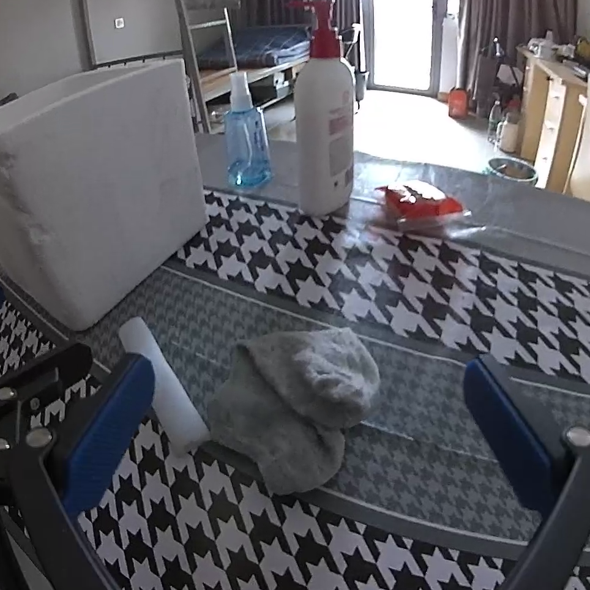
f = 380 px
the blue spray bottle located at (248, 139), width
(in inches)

1.8 inches

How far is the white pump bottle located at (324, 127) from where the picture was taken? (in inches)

12.1 inches

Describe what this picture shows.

A gripper with blue pads reaches over a patterned table holding a grey cloth, a white cylinder, a white foam box, bottles and a red packet, with a bed and a bright doorway in the room behind.

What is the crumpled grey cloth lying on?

A houndstooth-patterned tablecloth

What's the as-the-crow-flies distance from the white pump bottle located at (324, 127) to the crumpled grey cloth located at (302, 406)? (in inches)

8.8 inches

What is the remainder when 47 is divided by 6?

The remainder is 5.

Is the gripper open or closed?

The gripper is open.

